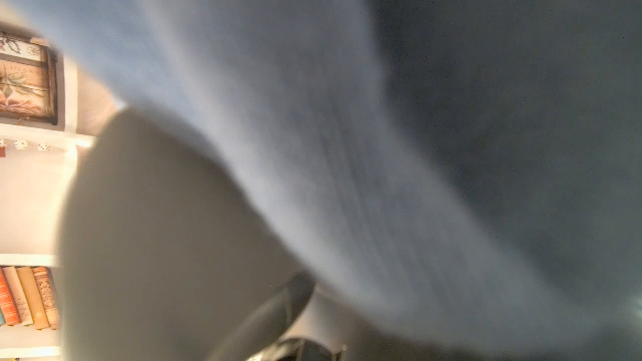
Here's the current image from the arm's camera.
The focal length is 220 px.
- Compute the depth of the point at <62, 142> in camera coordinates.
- 14.8 inches
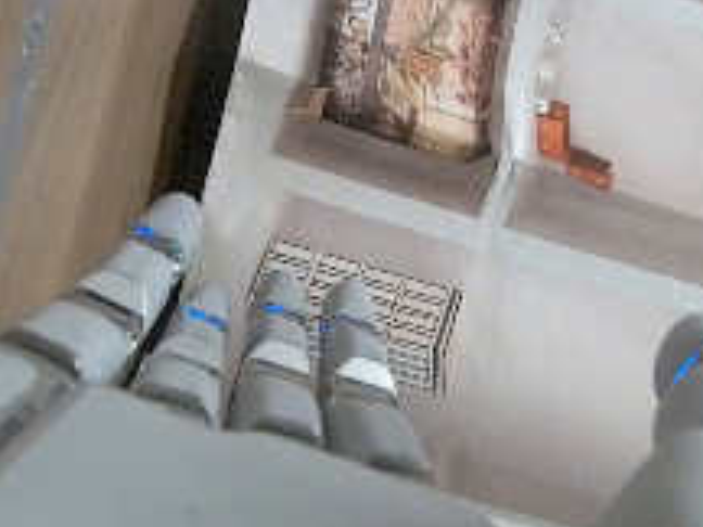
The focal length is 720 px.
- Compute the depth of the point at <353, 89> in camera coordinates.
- 18.1 inches
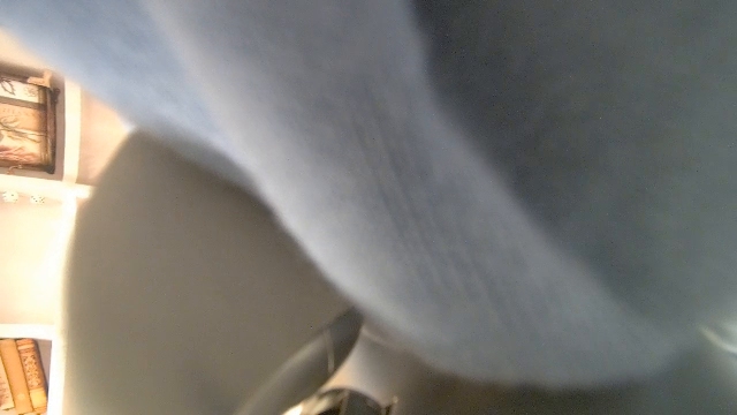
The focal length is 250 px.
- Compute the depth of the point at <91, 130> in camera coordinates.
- 14.7 inches
